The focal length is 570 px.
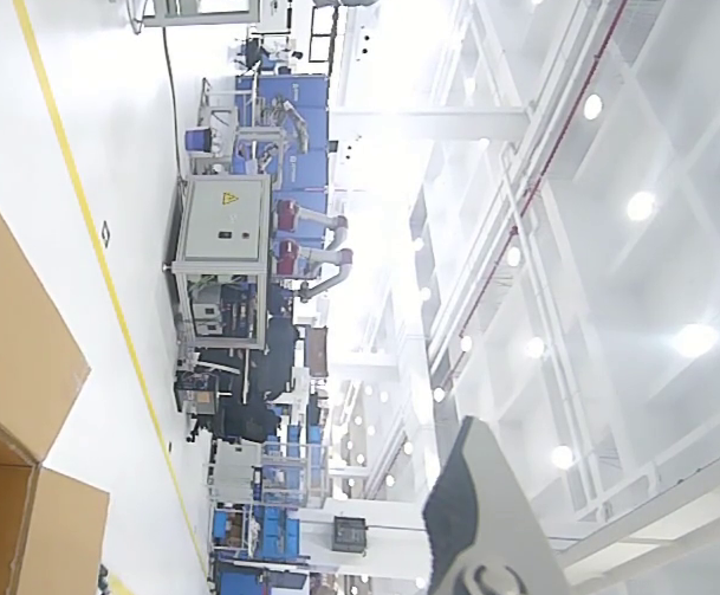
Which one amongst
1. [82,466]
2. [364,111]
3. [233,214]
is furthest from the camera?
[364,111]

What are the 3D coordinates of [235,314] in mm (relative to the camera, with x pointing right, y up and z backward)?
(-1161, -136, -5434)

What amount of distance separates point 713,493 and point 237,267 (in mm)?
3696

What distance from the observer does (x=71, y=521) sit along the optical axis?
54.0 cm

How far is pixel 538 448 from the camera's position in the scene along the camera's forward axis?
20.575 ft

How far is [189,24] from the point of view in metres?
3.763

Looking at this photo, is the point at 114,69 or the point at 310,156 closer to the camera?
the point at 114,69

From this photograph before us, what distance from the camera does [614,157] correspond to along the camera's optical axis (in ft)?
18.919

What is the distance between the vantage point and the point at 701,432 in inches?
178.68

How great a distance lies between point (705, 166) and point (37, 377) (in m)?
5.124

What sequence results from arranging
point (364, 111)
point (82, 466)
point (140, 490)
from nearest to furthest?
1. point (82, 466)
2. point (140, 490)
3. point (364, 111)

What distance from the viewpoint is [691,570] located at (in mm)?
4469

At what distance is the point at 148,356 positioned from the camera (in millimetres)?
4079

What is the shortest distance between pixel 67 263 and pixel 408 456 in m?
5.570

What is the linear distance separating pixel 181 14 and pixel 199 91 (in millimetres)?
2113

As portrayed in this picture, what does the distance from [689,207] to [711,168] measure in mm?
290

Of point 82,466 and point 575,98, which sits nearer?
point 82,466

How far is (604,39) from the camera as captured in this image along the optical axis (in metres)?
5.869

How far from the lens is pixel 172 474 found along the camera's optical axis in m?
4.895

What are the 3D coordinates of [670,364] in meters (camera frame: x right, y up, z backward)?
(2.282, -0.532, -4.904)

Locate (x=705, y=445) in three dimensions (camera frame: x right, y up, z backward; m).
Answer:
(2.369, -1.047, -4.504)

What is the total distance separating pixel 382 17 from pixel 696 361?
4745 mm
